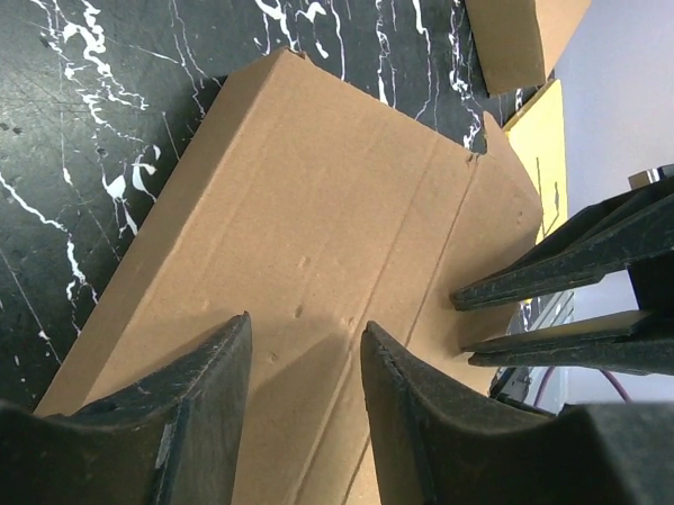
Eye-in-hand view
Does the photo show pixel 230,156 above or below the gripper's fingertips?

Pixel 230,156 appears above the gripper's fingertips in the photo.

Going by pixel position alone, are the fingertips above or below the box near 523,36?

In the picture, the fingertips are below the box near 523,36.

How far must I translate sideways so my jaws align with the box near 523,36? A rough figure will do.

Should be 17 centimeters to the right.

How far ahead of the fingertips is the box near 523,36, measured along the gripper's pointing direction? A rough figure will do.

29 centimeters ahead.

